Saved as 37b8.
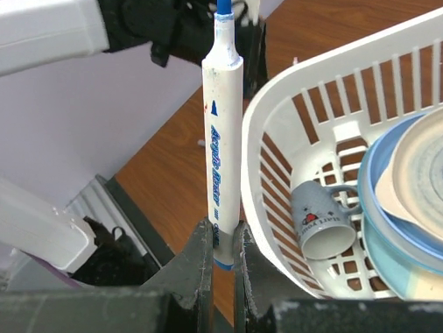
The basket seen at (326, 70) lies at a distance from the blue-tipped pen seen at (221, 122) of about 348 mm.
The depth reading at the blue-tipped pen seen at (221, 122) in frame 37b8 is 109 mm.
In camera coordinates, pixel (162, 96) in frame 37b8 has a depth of 767 mm.
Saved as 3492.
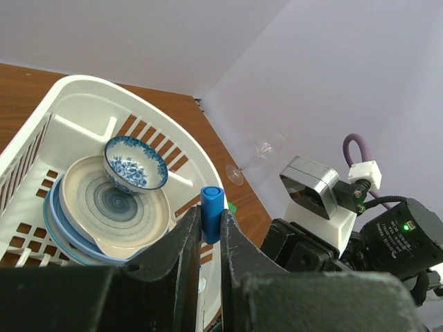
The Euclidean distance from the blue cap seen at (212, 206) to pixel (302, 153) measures 806 mm.
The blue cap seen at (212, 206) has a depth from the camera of 133 mm.
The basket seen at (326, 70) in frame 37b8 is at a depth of 417 mm.
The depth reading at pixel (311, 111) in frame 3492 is 865 mm.
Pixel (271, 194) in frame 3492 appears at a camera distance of 973 mm.
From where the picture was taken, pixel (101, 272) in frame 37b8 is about 458 mm away.
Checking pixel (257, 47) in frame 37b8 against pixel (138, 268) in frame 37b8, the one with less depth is pixel (257, 47) in frame 37b8.
